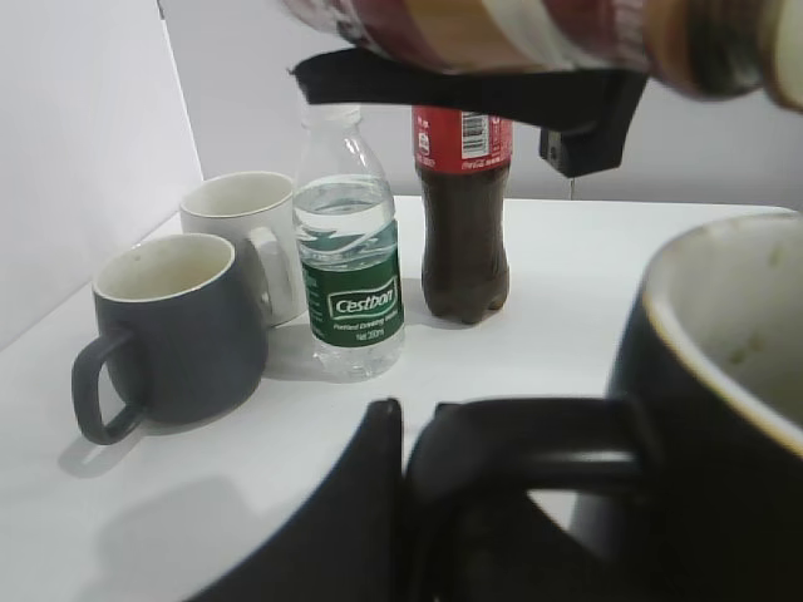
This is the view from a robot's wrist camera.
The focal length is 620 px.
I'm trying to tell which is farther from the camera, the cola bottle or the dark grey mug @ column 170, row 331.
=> the cola bottle
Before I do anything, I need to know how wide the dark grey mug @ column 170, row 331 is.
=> 100 millimetres
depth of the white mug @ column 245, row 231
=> 406 millimetres
